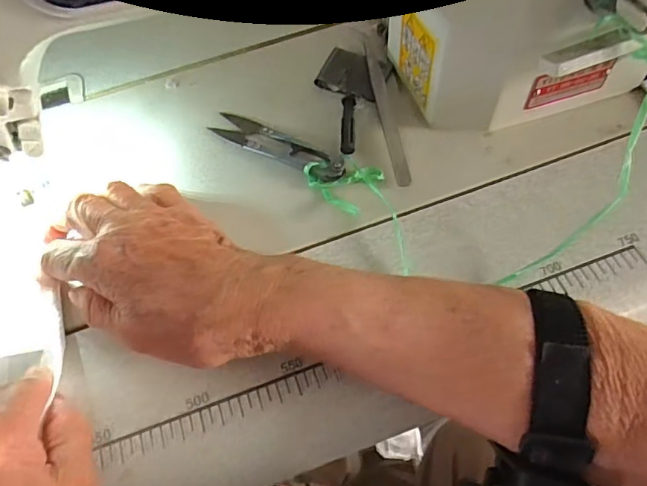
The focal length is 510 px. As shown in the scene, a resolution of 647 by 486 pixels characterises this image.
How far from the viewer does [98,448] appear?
0.247m

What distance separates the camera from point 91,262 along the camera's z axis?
0.241 meters

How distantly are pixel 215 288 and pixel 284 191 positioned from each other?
0.105m

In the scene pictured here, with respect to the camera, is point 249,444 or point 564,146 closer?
point 249,444

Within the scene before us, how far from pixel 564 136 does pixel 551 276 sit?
102 millimetres

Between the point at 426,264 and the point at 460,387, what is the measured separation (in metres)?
0.085

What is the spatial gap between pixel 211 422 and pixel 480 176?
20.8 centimetres

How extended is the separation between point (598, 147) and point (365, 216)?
0.152 metres

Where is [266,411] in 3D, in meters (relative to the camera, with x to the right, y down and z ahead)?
(-0.028, 0.084, 0.255)

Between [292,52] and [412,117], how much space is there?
10.7 cm

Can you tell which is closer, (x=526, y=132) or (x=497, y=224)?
(x=497, y=224)

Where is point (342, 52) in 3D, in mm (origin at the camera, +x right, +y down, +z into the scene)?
(14, -136, 366)

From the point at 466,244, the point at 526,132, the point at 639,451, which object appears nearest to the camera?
the point at 639,451

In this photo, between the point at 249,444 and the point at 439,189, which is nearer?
the point at 249,444

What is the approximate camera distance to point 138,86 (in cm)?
36.7

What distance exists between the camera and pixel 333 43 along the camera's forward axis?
0.375 meters

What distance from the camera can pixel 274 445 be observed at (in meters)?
0.252

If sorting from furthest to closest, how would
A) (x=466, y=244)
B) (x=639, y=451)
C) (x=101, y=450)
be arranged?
(x=466, y=244) → (x=101, y=450) → (x=639, y=451)

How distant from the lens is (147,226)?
255 mm

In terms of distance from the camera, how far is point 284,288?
0.755 feet

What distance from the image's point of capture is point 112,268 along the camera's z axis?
0.775ft

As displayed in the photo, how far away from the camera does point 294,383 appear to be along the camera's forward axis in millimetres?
259

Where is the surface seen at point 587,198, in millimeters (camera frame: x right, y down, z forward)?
(155, -26, 300)
